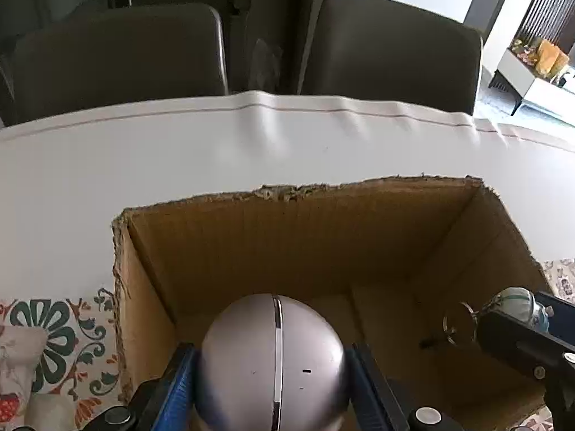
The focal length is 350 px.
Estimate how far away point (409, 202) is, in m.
0.198
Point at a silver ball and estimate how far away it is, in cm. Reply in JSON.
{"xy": [270, 394], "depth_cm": 9.4}
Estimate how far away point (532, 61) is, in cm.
159.0
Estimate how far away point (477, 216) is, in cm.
21.1
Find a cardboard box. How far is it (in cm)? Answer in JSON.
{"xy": [383, 255], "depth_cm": 25.6}
